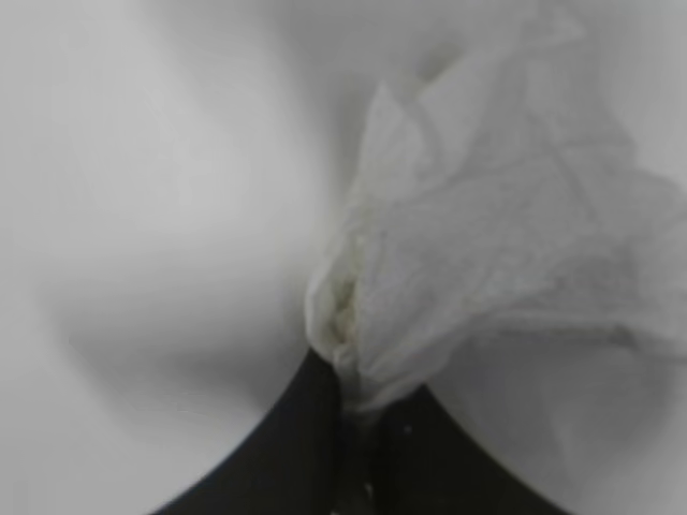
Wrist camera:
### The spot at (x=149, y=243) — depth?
10.9 centimeters

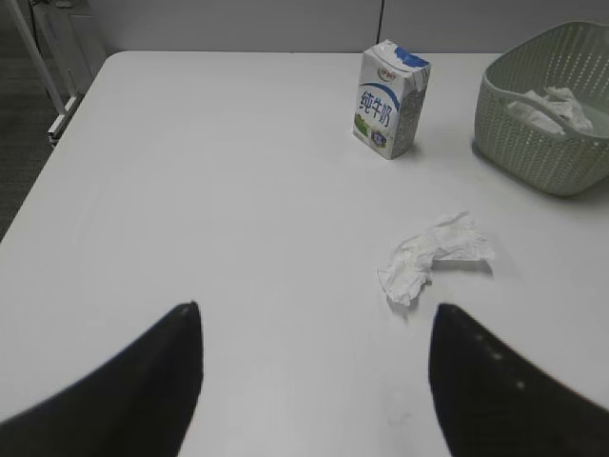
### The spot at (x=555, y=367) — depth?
36.9 centimeters

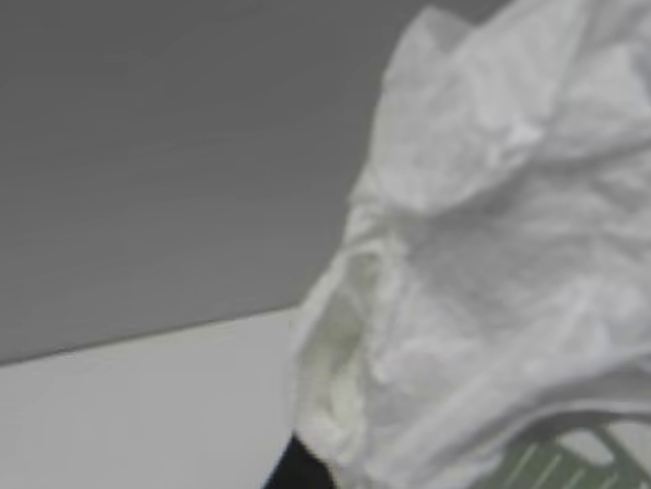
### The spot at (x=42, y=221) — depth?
40.9 centimeters

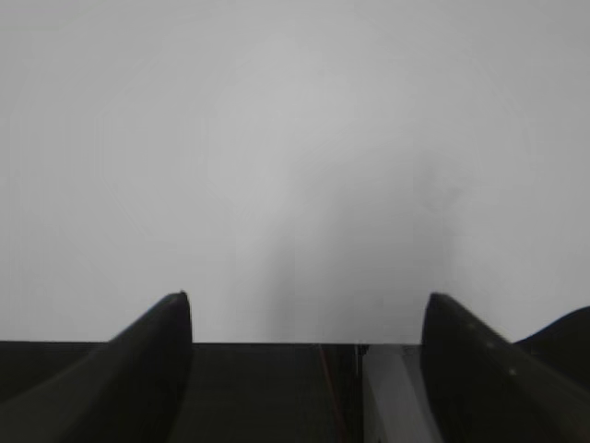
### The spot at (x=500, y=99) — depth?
25.9 centimeters

